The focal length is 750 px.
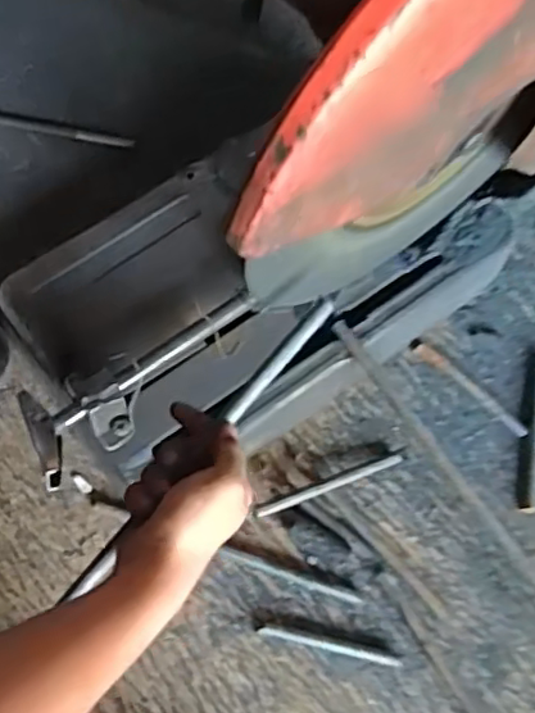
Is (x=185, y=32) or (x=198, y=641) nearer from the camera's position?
(x=198, y=641)

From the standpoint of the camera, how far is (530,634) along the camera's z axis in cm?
68.1

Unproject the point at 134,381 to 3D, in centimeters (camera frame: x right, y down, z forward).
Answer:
(-11.4, 2.2, 62.4)

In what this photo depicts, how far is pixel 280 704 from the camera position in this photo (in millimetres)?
629

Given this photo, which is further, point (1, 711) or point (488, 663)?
point (488, 663)

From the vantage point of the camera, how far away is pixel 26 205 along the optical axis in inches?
31.80

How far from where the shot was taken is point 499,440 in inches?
29.57

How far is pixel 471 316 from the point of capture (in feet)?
2.648

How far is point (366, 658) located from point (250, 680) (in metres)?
0.102

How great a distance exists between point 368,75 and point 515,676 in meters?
0.538

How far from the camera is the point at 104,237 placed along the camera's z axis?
2.350ft

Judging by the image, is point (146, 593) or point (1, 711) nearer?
point (1, 711)

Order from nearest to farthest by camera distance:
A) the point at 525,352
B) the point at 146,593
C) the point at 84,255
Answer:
the point at 146,593, the point at 84,255, the point at 525,352

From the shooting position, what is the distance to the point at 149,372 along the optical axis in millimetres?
632

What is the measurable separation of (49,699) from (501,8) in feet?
1.214

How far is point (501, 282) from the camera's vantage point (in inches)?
32.50

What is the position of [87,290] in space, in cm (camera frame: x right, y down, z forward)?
(-16.9, -6.0, 69.5)

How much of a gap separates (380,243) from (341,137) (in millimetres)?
235

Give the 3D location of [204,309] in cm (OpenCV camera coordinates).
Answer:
(-5.7, -3.9, 65.6)

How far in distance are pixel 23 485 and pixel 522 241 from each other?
571 mm

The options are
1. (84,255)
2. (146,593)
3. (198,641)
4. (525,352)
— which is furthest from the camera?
(525,352)

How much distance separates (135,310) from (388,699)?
15.83 inches

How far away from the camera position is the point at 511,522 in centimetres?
72.1
